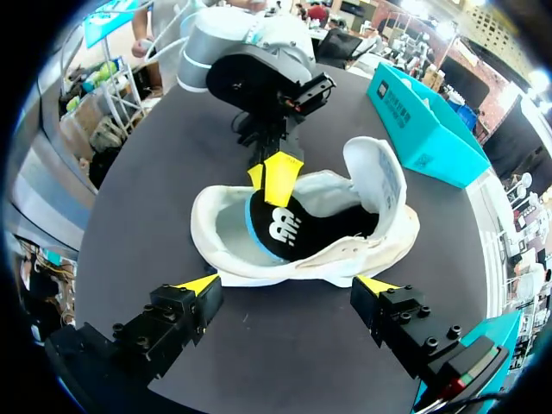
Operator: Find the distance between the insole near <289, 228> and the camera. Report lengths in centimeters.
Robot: 15.2 centimeters from the camera.
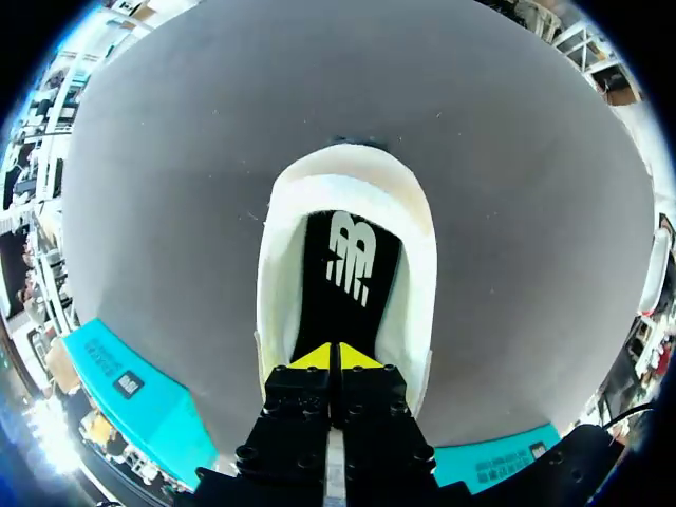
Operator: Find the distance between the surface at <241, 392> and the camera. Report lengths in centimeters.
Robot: 24.2 centimeters from the camera.
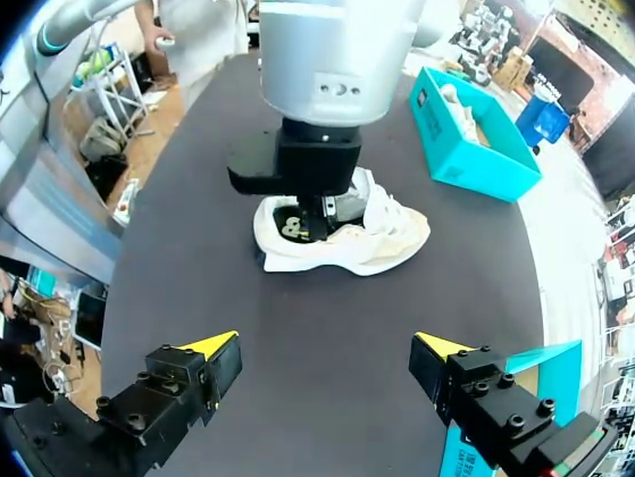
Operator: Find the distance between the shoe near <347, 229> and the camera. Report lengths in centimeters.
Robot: 30.1 centimeters from the camera.
